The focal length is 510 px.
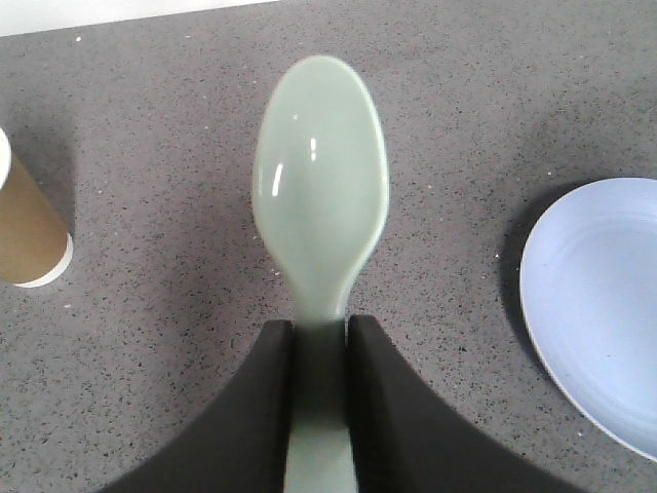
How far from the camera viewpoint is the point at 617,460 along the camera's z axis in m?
0.36

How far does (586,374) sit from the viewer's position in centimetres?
37.5

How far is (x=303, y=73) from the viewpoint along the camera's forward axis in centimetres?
13.6

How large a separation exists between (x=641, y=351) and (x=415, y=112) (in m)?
0.27

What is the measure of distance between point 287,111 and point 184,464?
3.58 inches

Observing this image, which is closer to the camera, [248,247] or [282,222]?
[282,222]

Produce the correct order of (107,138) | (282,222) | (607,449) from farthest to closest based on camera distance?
1. (107,138)
2. (607,449)
3. (282,222)

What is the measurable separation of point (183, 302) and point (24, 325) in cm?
12.1

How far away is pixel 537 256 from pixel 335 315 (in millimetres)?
328

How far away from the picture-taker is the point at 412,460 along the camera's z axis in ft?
0.21

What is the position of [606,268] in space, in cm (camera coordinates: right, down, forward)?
(23.1, 3.5, 41.4)

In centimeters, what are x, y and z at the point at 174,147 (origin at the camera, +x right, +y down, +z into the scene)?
(-13.4, -7.1, 47.1)

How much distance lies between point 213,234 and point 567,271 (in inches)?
11.41

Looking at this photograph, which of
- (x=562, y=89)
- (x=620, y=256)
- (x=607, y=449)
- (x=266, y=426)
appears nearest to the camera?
(x=266, y=426)

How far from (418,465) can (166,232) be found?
1.295 ft

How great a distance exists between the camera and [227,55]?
52.4 cm

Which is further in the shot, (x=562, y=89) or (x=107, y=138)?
(x=562, y=89)

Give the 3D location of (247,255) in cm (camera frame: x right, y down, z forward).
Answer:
(-5.9, 2.6, 42.3)

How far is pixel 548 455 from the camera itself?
36.0 cm

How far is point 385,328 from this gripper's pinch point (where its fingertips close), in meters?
0.29

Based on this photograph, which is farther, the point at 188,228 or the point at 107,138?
the point at 107,138

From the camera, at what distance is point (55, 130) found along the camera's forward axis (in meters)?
0.48

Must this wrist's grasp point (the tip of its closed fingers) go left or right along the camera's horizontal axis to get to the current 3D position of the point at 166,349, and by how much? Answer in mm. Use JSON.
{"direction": "left", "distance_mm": 115}

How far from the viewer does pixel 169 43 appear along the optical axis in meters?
0.53

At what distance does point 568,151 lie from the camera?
0.48 m

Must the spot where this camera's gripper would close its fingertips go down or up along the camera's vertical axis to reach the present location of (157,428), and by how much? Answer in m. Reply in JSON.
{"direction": "down", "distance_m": 0.114}

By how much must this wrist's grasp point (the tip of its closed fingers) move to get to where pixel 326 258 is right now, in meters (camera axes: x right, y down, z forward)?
(0.002, -0.022, 0.003)
